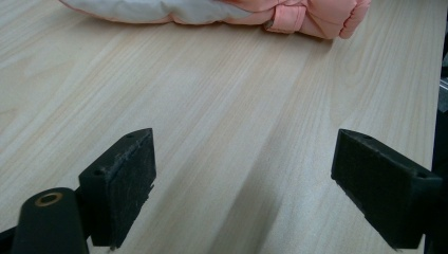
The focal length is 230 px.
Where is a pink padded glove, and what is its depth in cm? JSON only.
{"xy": [323, 18], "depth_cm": 15.2}
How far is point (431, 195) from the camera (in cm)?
6.0
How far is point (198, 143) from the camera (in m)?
0.133
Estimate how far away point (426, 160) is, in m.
0.153
